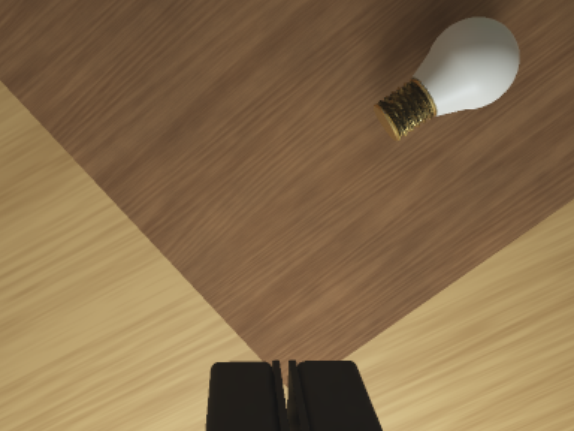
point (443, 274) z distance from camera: 36.9 cm
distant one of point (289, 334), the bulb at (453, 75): point (289, 334)
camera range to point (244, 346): 37.0 cm
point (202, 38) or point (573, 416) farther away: point (573, 416)
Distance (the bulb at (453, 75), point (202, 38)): 14.1 cm
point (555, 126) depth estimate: 34.9 cm
